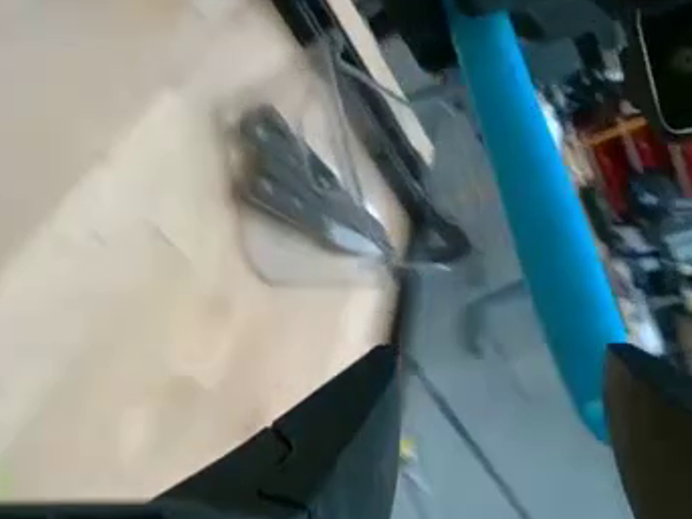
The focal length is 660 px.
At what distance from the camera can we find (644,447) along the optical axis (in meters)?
0.083

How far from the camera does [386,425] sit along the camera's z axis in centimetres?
8.7

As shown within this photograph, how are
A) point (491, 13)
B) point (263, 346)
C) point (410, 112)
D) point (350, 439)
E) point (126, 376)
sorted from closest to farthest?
point (350, 439) < point (491, 13) < point (126, 376) < point (263, 346) < point (410, 112)

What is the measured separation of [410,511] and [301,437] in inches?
95.16

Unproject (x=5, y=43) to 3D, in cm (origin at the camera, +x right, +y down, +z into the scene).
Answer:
(-17.7, -11.4, 37.0)

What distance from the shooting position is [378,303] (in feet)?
2.095

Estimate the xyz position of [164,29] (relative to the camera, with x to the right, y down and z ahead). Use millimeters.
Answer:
(-127, -164, 487)

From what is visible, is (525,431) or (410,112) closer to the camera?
(410,112)

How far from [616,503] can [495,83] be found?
566.1 centimetres

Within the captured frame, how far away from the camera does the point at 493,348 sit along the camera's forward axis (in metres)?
3.607

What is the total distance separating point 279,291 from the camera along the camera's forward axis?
0.508 m

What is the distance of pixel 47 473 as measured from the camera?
0.317 meters

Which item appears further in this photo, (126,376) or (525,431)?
(525,431)

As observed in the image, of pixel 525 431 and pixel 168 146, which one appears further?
pixel 525 431

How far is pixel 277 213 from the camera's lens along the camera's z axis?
51.8 cm

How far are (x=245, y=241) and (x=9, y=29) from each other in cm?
19.1

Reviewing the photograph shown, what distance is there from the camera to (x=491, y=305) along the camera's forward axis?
348.5 cm

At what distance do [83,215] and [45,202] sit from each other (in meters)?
0.022

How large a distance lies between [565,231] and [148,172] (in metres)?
0.356

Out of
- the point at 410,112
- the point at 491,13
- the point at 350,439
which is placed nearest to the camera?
the point at 350,439

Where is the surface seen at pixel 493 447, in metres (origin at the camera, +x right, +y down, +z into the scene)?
(0.737, 0.933, 3.172)

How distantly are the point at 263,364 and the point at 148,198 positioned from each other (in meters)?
0.135

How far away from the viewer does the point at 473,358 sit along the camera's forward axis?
10.916 feet
